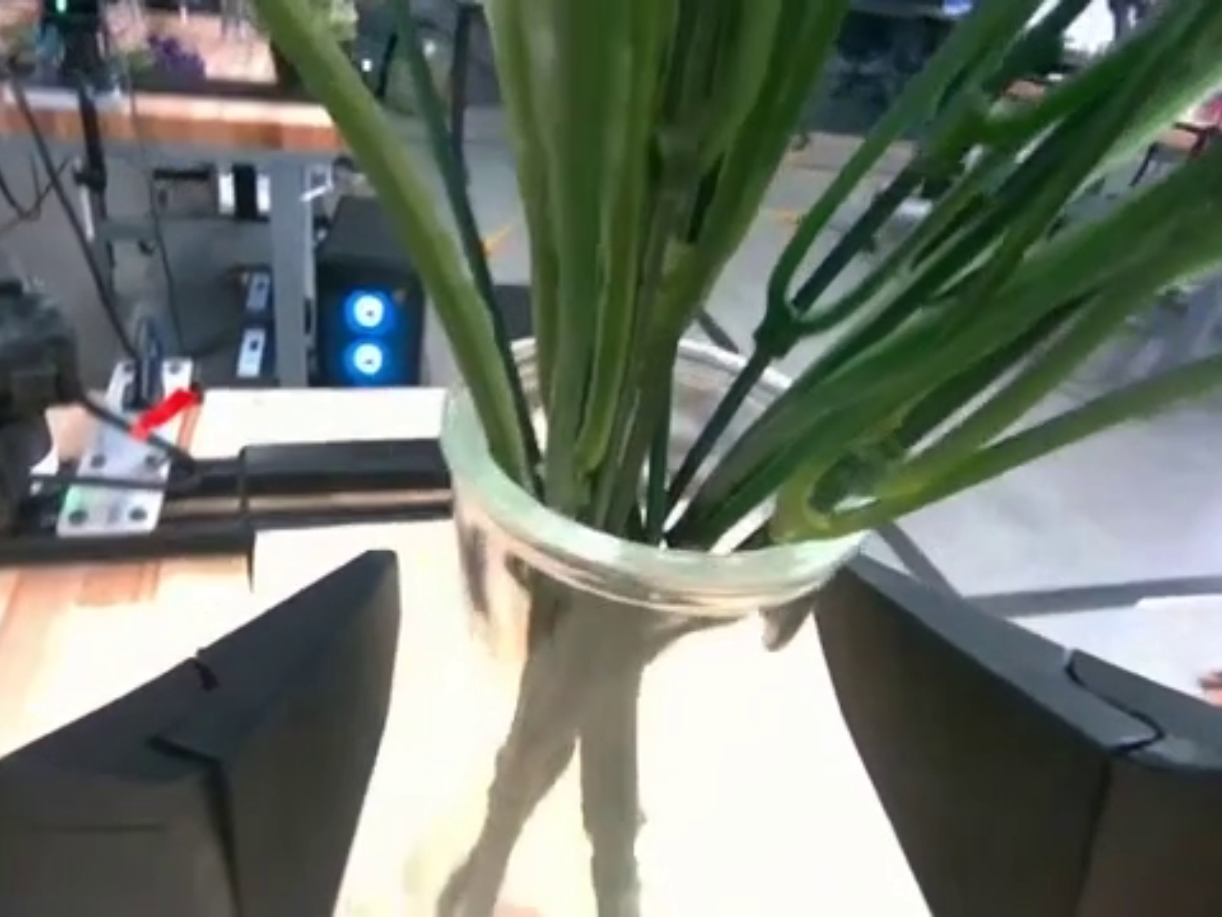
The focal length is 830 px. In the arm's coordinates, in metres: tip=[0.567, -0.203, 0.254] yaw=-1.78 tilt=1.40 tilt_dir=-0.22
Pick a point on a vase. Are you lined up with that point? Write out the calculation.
Vase: pixel (596, 607)
Going straight down, the gripper lands at: (631, 591)
Offset right in the picture ≈ -0.005 m
Offset up in the picture ≈ -0.006 m
Picture right, in the arm's axes = (cos(yaw), sin(yaw)) = (cos(-1.78), sin(-1.78)) = (-0.208, -0.978)
Picture up, in the arm's axes = (-sin(yaw), cos(yaw)) = (0.978, -0.208)
Move = offset right × picture right + offset up × picture up = -0.005 × (-0.208, -0.978) + (-0.006) × (0.978, -0.208) = (-0.005, 0.006) m
Target = tip + move = (0.567, -0.203) + (-0.005, 0.006) = (0.562, -0.197) m
Length of the move = √((-0.005)² + 0.006²) = 0.008 m
Lined up (within 0.02 m)? 0.008 < 0.02, so yes
